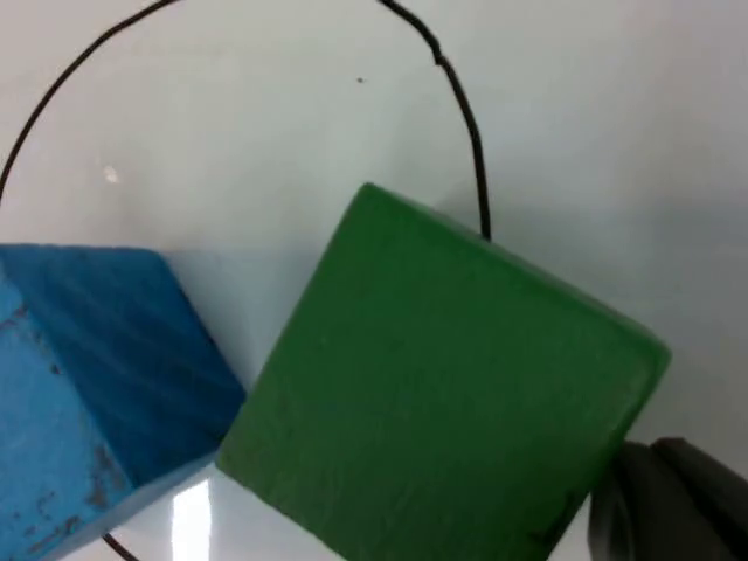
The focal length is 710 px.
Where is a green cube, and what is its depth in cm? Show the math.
Pixel: (438, 387)
Endpoints: (286, 329), (586, 492)
Size in pixels = √((586 − 286)² + (492 − 329)²) = 341 px
Actual size ≈ 4.6 cm
Depth = focal length × actual size ÷ size in pixels = 710 × 4.6 ÷ 341 = 9.6 cm
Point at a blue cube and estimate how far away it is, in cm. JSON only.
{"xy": [99, 374], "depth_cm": 12.7}
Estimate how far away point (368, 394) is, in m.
0.10
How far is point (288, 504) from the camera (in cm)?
9.9
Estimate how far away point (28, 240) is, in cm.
18.7
